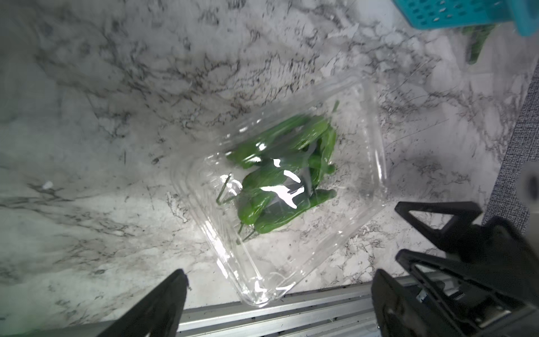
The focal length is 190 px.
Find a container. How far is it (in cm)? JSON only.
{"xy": [264, 262], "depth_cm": 22.1}
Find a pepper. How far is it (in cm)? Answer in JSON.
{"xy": [279, 213], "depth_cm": 18.2}
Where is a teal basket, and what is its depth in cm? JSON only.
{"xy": [429, 14], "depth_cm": 21.9}
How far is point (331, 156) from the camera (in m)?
0.23
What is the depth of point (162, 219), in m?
0.17
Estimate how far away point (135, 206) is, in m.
0.15
